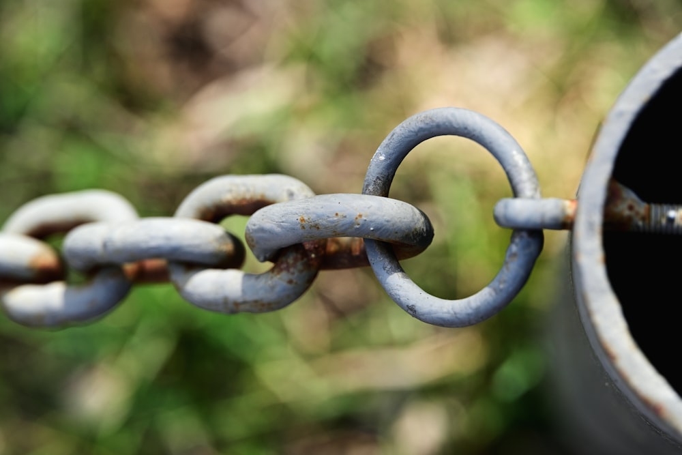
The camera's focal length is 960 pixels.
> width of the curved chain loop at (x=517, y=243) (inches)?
2.1 inches.
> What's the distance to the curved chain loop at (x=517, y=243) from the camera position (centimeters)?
22.9 centimeters.
